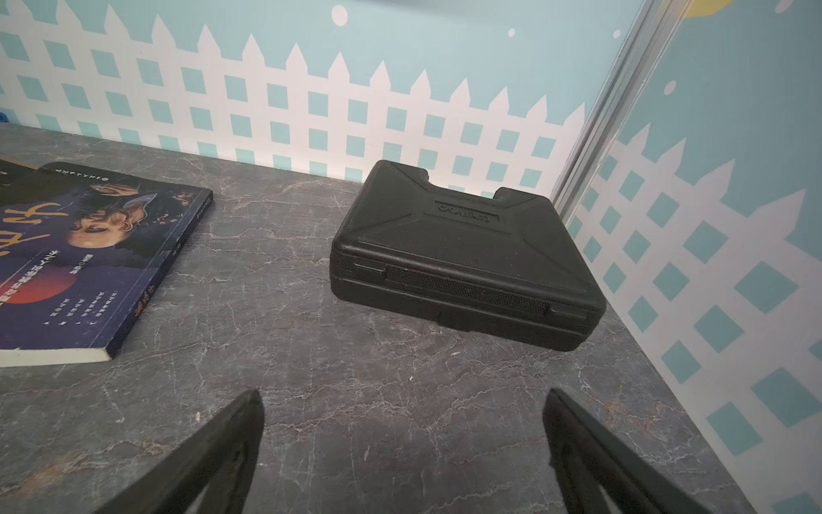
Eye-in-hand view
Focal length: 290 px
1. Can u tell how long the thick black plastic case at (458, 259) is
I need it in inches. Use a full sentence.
In the real world, the longest dimension of the thick black plastic case at (458, 259) is about 8.8 in.
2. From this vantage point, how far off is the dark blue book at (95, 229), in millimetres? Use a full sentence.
Seen from the camera, the dark blue book at (95, 229) lies at a depth of 260 mm.
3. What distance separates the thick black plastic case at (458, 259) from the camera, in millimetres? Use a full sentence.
From the viewpoint of this photo, the thick black plastic case at (458, 259) is 241 mm away.
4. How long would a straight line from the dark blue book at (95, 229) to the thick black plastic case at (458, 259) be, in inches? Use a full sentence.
The distance from the dark blue book at (95, 229) to the thick black plastic case at (458, 259) is 12.9 in.
